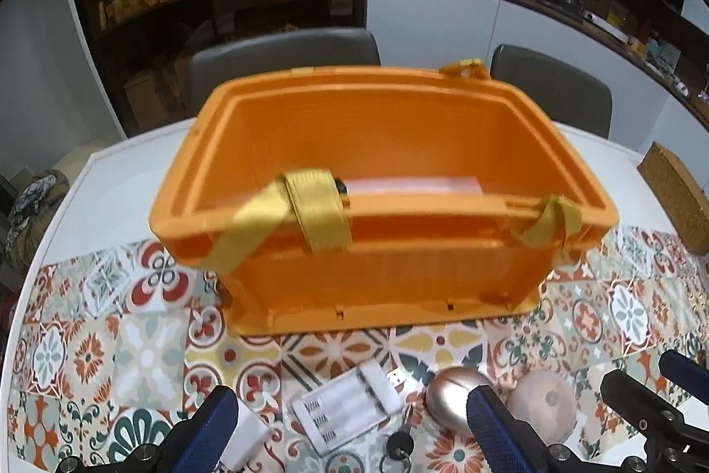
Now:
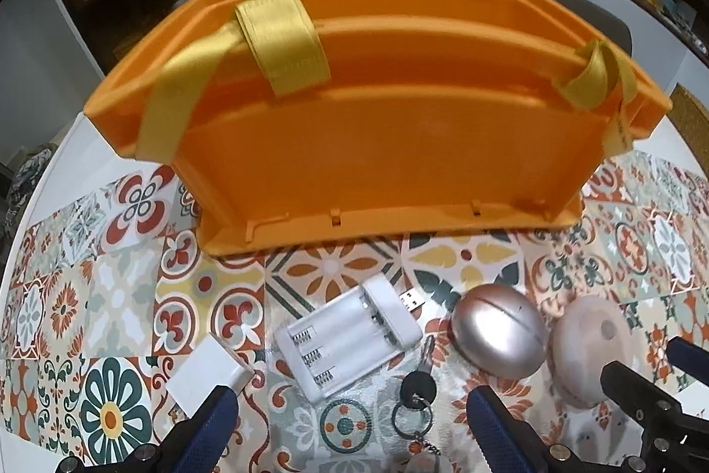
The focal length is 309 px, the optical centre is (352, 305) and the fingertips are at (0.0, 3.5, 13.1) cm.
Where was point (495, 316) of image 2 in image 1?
[459, 392]
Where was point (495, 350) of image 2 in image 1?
[459, 417]
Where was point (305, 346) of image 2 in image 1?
[315, 412]
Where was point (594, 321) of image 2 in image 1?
[540, 392]
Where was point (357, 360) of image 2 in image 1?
[354, 423]
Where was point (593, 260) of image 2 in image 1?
[549, 337]
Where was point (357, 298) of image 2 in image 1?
[355, 377]
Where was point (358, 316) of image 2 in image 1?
[355, 390]
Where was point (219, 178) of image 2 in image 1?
[255, 285]
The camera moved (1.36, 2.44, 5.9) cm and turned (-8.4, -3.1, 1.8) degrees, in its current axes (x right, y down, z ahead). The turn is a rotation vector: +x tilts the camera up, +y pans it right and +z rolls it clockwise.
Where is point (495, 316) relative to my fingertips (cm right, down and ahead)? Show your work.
Same point in image 1: (459, 392)
Lens distortion: too large to triangulate
Depth by eye ≈ 15.7 cm
Right of the camera ≈ 7.9 cm
Down from the camera ≈ 0.6 cm
Offset = (right, down, depth) − fingertips = (7.9, 0.6, 15.7) − (0.0, 3.5, 13.1) = (7.9, -2.9, 2.6) cm
Would closing now pinch that exact spot? no
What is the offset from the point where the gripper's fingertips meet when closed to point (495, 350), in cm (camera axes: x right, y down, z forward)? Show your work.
Same point in image 1: (459, 417)
Lens distortion: large, but it has little effect on this depth
Without the rotation = (459, 417) rotated by (8.4, 3.1, -1.8) degrees = (476, 366)
Disparity in x = 476 − 495 = -19 px
Pixels from centre = 476 − 352 = 124 px
Depth = (focal length × move right − pixels from centre × move ahead) / disparity = (309 × 1.36 − 124 × 5.9) / (-19) = (420.24 − 731.6) / (-19) = -311.36 / (-19) = 16.4 cm
Right of the camera ≈ 8.3 cm
Down from the camera ≈ 2.6 cm
Offset = (right, down, depth) − fingertips = (8.3, 2.6, 16.4) − (0.0, 3.5, 13.1) = (8.3, -0.9, 3.3) cm
Would closing now pinch that exact spot? no
